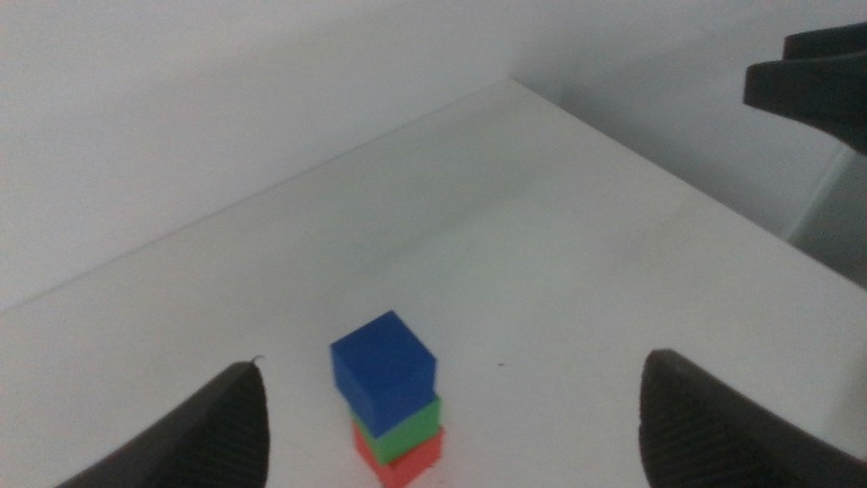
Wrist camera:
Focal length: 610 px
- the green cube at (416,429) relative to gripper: 1.6cm to the left / 21.4cm down / 27.1cm forward
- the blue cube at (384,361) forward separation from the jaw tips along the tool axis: 24.5cm
